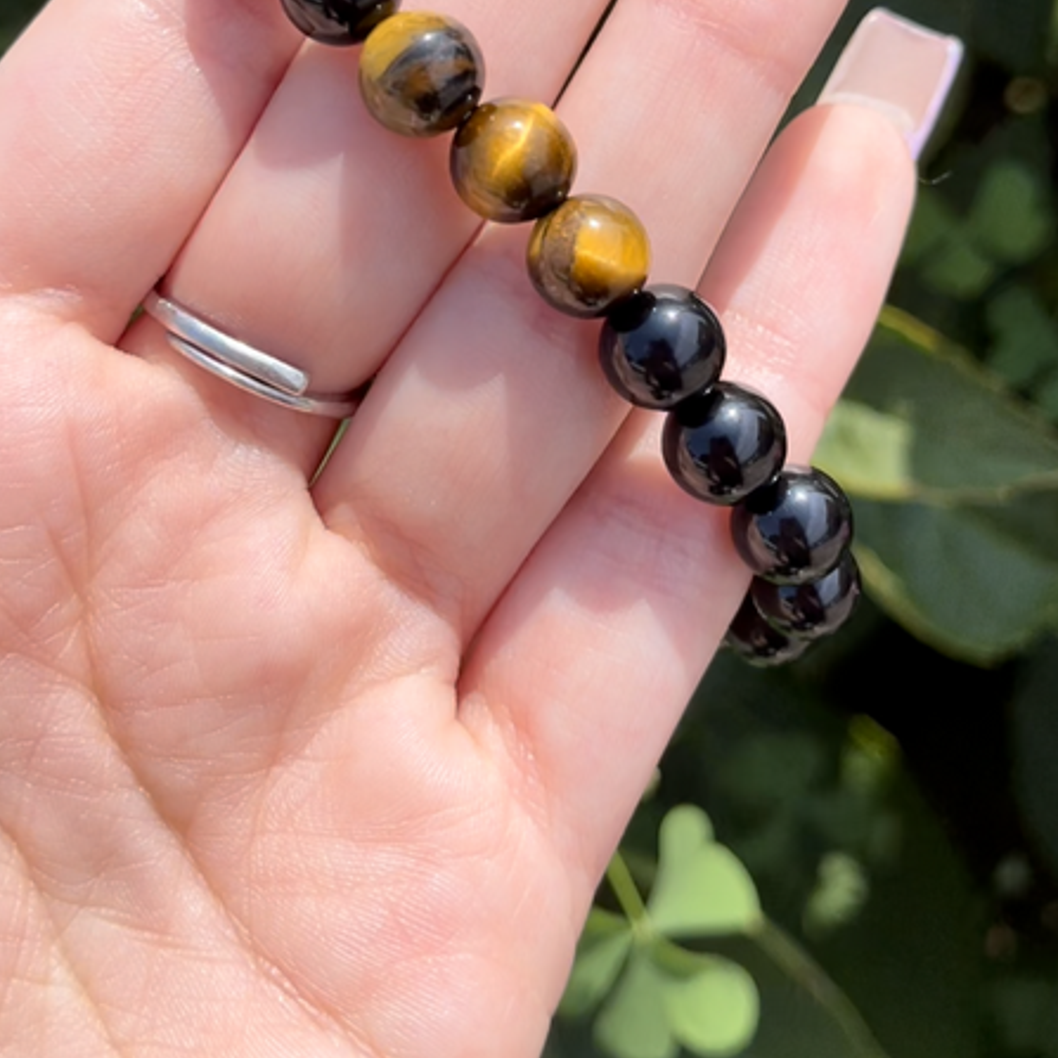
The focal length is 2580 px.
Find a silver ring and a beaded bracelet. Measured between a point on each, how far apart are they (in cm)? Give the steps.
Silver ring: at (244, 363), depth ≈ 17.8 cm
Beaded bracelet: at (505, 183), depth ≈ 17.4 cm
Difference in the image plane ≈ 2.2 cm
Depth difference = 17.8 − 17.4 = 0.4 cm
Straight-line distance = √(difference in the image plane² + depth difference²) = √(2.2² + 0.4²) = 2.2 cm
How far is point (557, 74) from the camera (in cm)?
18.9
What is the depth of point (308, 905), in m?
0.175
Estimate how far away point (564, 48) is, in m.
0.188
